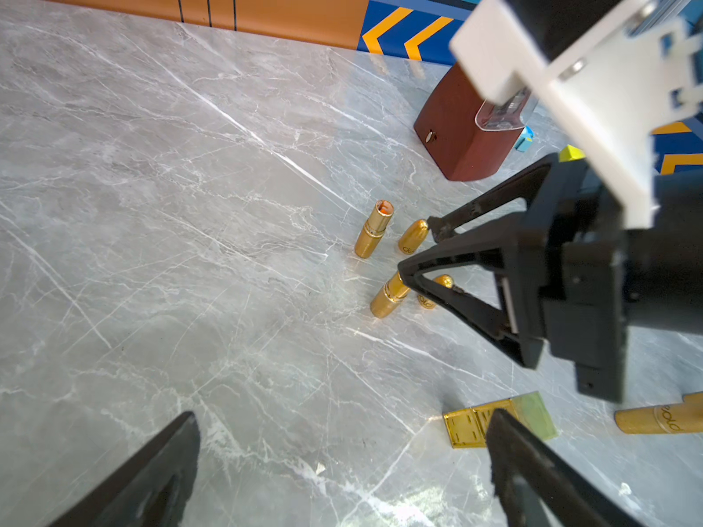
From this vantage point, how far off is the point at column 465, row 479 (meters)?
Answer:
Roughly 0.215 m from the viewpoint.
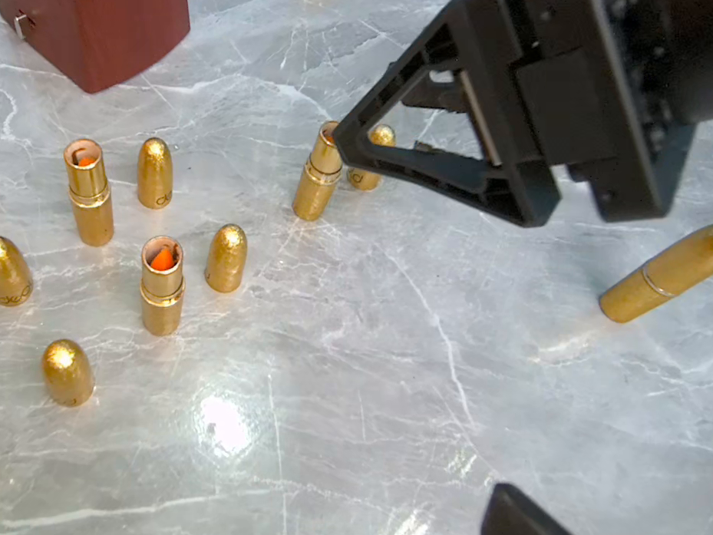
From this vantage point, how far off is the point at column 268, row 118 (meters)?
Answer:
Roughly 0.318 m from the viewpoint.
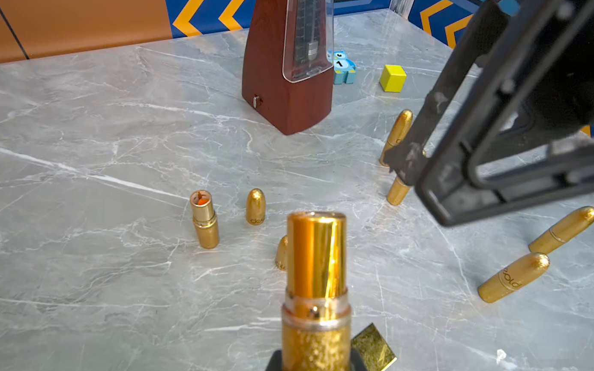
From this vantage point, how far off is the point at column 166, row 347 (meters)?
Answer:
Roughly 0.217 m from the viewpoint.
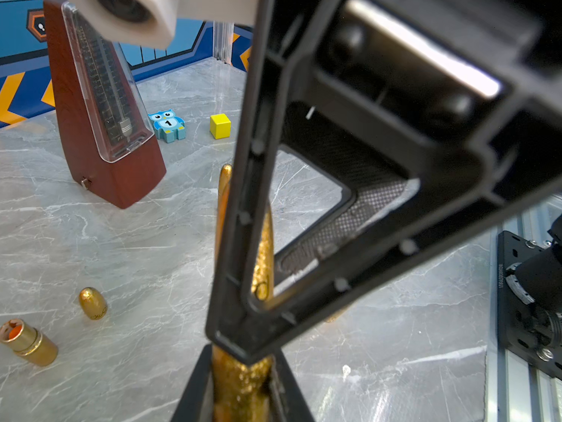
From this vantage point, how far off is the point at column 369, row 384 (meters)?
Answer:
Roughly 0.263 m from the viewpoint.
